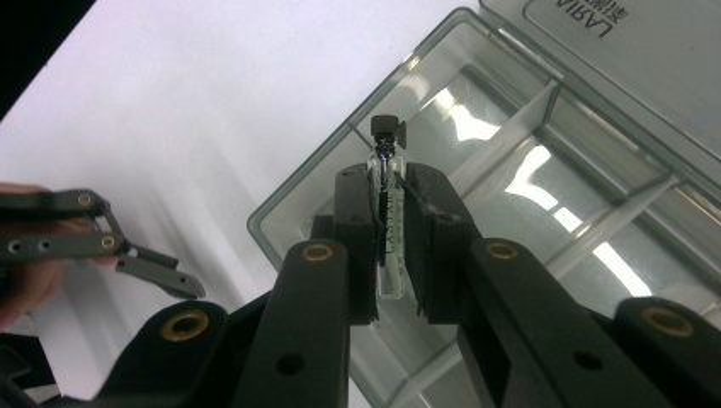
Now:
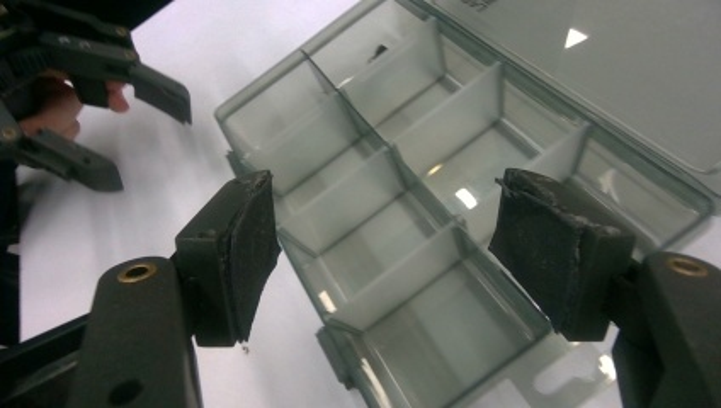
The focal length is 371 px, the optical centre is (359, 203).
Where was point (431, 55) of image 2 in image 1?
[536, 114]
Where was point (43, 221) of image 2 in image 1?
[52, 306]
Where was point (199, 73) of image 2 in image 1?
[186, 100]
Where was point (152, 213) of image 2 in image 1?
hidden
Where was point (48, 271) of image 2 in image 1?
[81, 370]
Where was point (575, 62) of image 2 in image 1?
out of view
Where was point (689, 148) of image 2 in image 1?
out of view
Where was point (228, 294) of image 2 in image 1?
on the gripper
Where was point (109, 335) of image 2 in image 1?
on the gripper
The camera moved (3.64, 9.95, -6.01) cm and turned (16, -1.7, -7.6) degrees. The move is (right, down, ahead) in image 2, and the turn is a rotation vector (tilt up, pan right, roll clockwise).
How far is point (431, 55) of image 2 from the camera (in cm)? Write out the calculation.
Match in image 1: (536, 114)
Lens distortion: small
Corrected for the turn = (536, 114) rotated by (-16, 1.7, 7.6) degrees = (550, 243)
Parallax in y = 243 - 55 = 188 px
Pixels from centre = 243 - 203 = 40 px
Depth = (focal length * move down - pixels from centre * move ahead) / parallax = (371 * 9.95 - 40 * (-6.01)) / 188 = (3691.45 - (-240.4)) / 188 = 3931.85 / 188 = 20.9 cm
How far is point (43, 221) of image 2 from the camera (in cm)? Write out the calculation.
Match in image 1: (52, 306)
Lens distortion: small
Corrected for the turn = (52, 306) rotated by (-16, 1.7, 7.6) degrees = (19, 378)
Parallax in y = 378 - 221 = 157 px
Pixels from centre = 378 - 203 = 175 px
Depth = (focal length * move down - pixels from centre * move ahead) / parallax = (371 * 9.95 - 175 * (-6.01)) / 157 = (3691.45 - (-1051.75)) / 157 = 4743.2 / 157 = 30.2 cm
